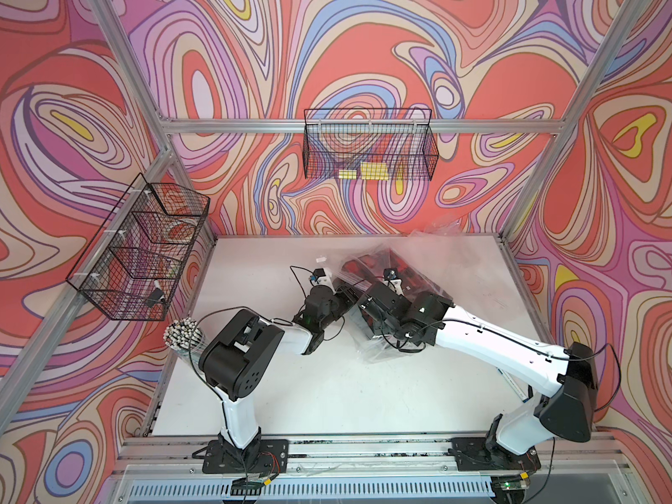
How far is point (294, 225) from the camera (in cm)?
123.0
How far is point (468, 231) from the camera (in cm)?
127.2
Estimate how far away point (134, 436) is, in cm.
81.1
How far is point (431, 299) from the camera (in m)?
0.560
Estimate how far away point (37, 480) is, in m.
0.555
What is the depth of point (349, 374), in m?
0.888
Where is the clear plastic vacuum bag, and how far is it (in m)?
(393, 297), 0.578 m
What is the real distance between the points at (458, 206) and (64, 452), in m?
1.285
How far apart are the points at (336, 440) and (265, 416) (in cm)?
20.2
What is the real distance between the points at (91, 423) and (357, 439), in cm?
60.5
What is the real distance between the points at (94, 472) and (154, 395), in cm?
22.8
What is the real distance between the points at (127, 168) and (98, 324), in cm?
39.7
